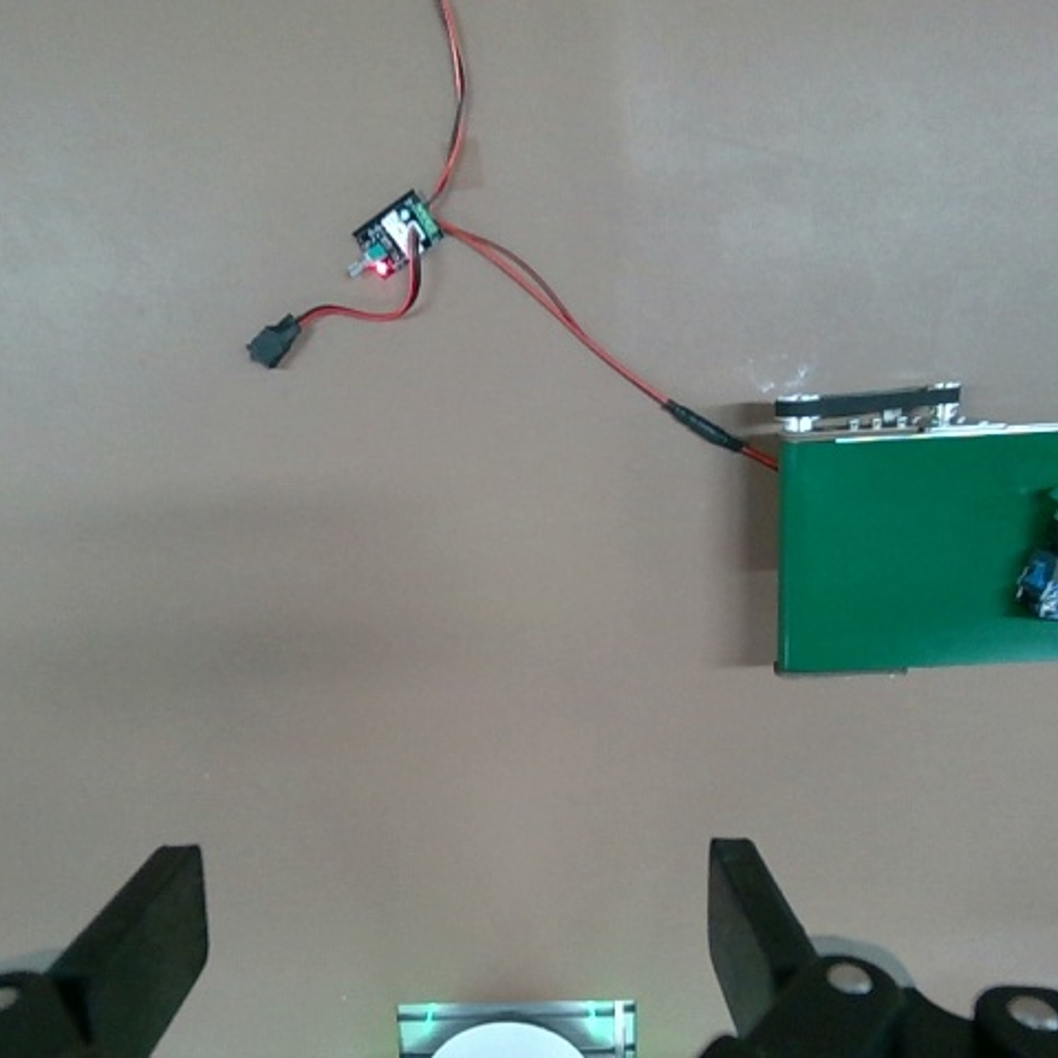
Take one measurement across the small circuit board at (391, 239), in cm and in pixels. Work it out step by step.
Real span ~ 6.5 cm
Endpoints: (349, 269), (431, 212)
Span in pixels = sqrt((431 - 349)**2 + (269 - 212)**2) = 100 px
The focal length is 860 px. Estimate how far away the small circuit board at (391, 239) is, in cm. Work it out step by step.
Depth = focal length * real span / span in pixels = 860 * 6.5 / 100 = 55.9 cm
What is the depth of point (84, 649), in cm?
63.2
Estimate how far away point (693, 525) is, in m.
0.597
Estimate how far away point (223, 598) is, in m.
0.620
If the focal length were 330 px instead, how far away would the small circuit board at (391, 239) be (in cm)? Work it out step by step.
Depth = focal length * real span / span in pixels = 330 * 6.5 / 100 = 21.4 cm
